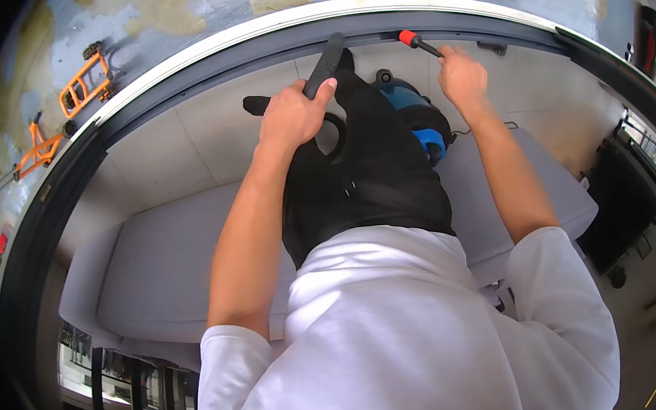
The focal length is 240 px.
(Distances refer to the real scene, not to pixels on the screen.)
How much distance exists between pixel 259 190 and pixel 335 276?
0.446 ft

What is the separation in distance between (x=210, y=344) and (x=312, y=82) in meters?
0.383

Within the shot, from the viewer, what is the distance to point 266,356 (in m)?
0.226

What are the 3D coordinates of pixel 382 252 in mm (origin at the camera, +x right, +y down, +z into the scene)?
(64, 57, 282)

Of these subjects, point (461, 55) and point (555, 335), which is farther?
point (461, 55)

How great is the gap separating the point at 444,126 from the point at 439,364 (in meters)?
0.854

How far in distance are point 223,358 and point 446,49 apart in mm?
551

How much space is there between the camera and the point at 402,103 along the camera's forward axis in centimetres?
82.7

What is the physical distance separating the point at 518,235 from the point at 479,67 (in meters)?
0.279

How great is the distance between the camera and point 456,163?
84.6 centimetres

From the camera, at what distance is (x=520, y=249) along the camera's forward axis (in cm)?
22.0

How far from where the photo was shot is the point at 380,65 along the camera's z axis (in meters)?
0.924

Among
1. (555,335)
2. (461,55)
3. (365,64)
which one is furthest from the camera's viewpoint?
(365,64)

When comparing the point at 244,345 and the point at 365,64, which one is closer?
the point at 244,345

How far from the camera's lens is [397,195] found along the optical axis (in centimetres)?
42.1

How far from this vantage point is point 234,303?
10.06 inches

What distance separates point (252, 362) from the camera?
0.210m

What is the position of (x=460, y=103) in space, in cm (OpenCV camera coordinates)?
(20.8, -16.4, 31.9)

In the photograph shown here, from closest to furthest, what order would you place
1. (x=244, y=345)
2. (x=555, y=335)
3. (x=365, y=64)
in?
1. (x=555, y=335)
2. (x=244, y=345)
3. (x=365, y=64)

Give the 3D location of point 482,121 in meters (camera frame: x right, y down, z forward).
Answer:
(0.230, -0.127, 0.295)

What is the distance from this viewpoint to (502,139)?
10.98 inches

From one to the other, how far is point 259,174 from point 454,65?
34.7 cm
